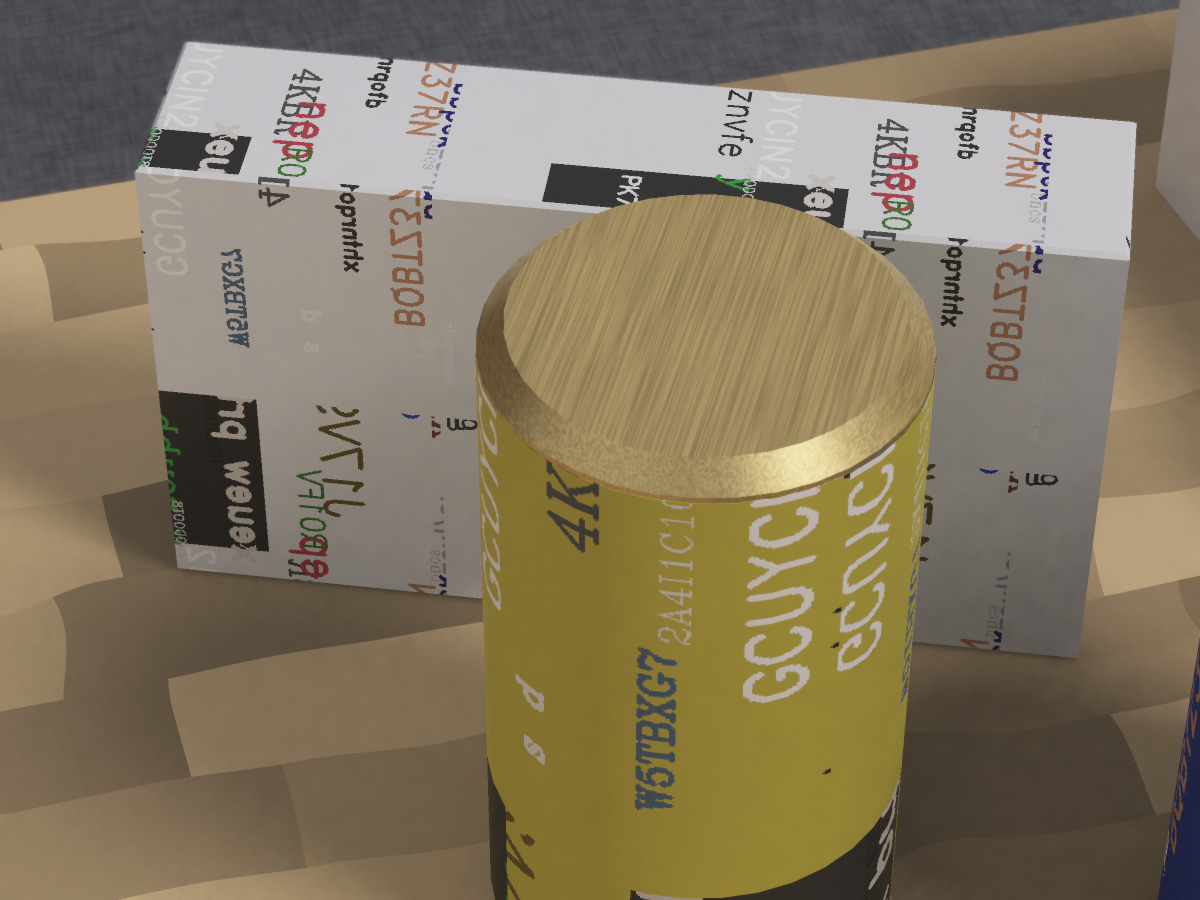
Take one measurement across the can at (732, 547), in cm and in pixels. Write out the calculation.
True size: about 6.4 cm
Endpoints: (481, 547), (919, 547)
Size in the image = 919 - 481 = 438 px
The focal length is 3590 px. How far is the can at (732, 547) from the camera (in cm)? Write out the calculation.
Depth = focal length * true size / size in the image = 3590 * 6.4 / 438 = 52.5 cm
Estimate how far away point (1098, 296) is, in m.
0.576
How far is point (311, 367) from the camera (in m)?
0.610
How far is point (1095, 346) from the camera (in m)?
0.583
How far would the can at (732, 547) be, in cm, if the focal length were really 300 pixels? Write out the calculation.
Depth = focal length * true size / size in the image = 300 * 6.4 / 438 = 4.4 cm
